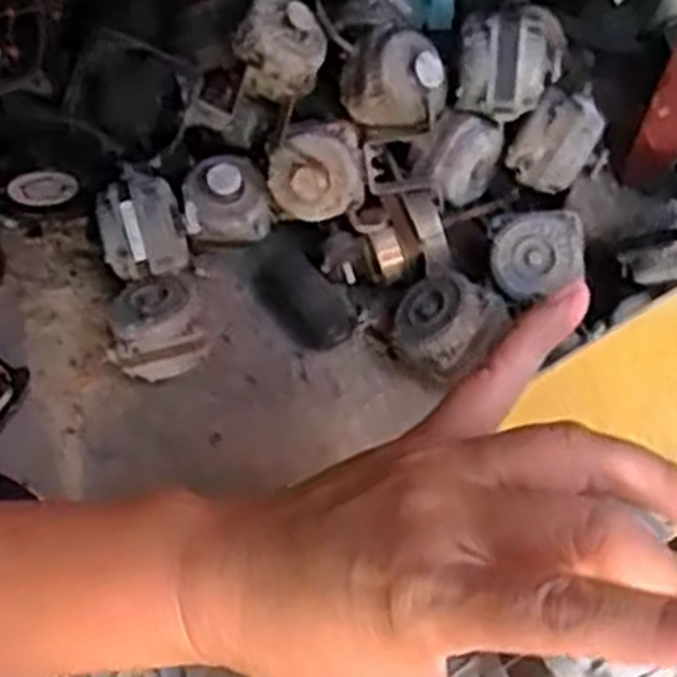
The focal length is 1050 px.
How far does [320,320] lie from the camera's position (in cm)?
96.3

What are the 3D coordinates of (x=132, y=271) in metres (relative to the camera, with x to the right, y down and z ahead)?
(-0.178, -0.057, 0.906)

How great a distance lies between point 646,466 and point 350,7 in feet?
2.537

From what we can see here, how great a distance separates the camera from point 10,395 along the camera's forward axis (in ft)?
2.973

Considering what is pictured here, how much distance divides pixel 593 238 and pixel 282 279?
286 mm

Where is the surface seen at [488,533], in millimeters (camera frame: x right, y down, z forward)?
(39, 51, 273)

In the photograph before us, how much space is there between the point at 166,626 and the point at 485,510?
0.103 m

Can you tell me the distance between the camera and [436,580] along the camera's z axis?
26.4 centimetres

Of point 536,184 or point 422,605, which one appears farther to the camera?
point 536,184

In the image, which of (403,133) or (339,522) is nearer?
(339,522)

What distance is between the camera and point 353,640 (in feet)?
0.940

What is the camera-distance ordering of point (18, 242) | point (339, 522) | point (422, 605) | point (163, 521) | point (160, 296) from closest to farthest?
point (422, 605) < point (339, 522) < point (163, 521) < point (160, 296) < point (18, 242)

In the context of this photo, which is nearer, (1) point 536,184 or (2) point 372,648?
(2) point 372,648

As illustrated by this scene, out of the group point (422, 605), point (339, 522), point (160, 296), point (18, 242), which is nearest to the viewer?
point (422, 605)

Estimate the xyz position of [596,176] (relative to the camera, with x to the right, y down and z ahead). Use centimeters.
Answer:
(23.4, -14.6, 97.5)

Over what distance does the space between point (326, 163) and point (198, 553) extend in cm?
66.6

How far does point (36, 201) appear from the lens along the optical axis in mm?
954

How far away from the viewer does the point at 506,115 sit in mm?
940

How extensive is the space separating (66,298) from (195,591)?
28.50 inches

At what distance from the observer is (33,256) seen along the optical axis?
1.002 meters

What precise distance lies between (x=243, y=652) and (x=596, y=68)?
0.873 meters

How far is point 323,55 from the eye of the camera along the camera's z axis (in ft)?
3.201

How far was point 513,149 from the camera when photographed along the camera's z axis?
97.0cm
